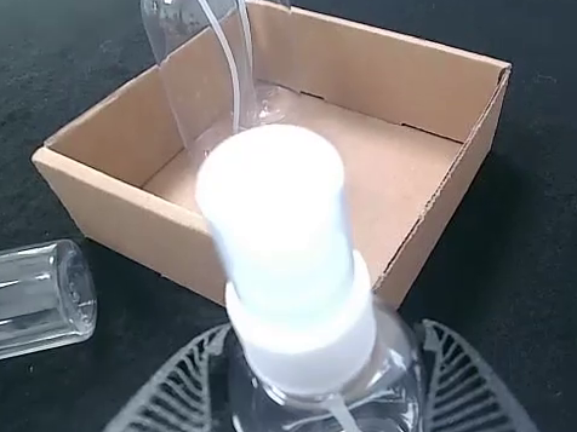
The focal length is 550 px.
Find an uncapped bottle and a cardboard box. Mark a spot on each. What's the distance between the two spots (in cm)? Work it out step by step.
Uncapped bottle: at (21, 300), depth ≈ 20.7 cm
Cardboard box: at (119, 208), depth ≈ 21.6 cm
Difference across the image ≈ 4.8 cm
Depth difference = 21.6 - 20.7 = 0.9 cm
Distance = √(difference across the image² + depth difference²) = √(4.8² + 0.9²) = 4.9 cm
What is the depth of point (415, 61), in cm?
27.8
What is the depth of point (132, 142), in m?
0.272
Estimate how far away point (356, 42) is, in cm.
28.8
